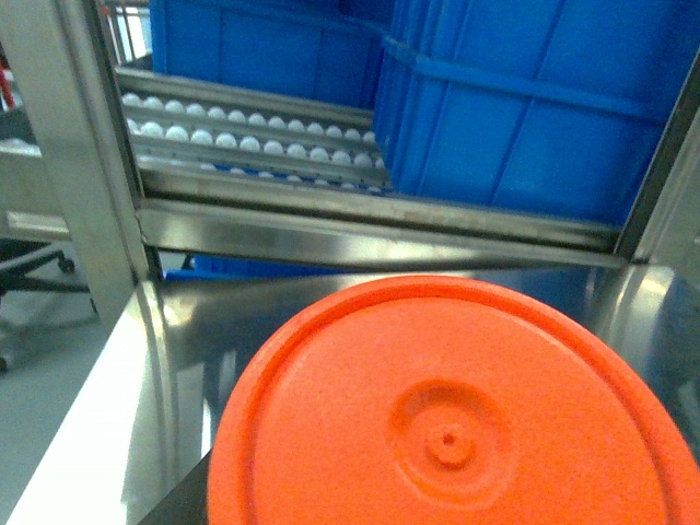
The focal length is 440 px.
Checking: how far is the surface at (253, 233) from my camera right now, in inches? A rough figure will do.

18 inches

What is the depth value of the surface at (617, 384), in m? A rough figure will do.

0.08 metres

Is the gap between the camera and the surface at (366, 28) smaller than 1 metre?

yes

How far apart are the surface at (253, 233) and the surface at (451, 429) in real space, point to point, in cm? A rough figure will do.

42 centimetres

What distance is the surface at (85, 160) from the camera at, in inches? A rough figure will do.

16 inches

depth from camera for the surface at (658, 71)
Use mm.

493 millimetres

